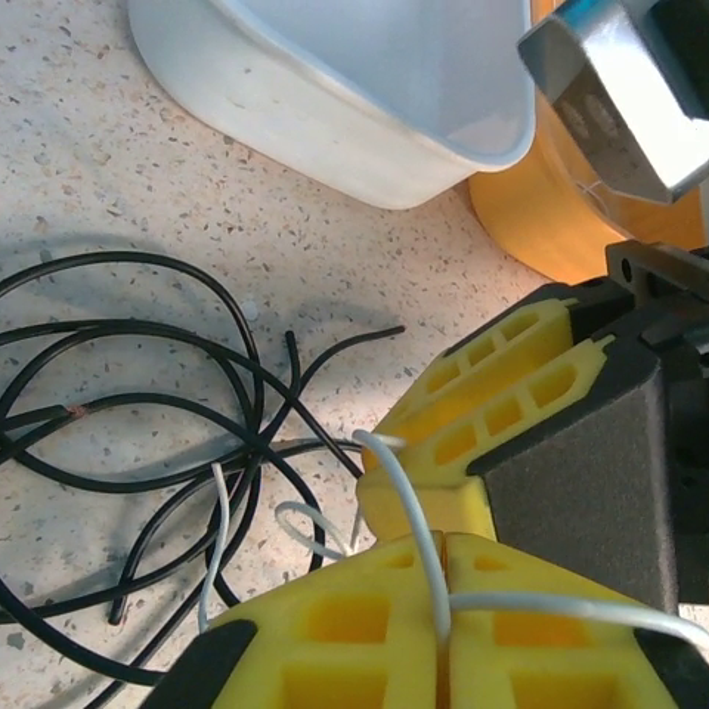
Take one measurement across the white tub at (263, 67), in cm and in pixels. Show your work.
Real span ≈ 14.4 cm
Edges: (180, 104), (532, 104)
Apparent span = 532 - 180 = 352 px
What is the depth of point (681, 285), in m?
0.124
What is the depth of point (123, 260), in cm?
18.2
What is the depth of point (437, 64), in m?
0.313
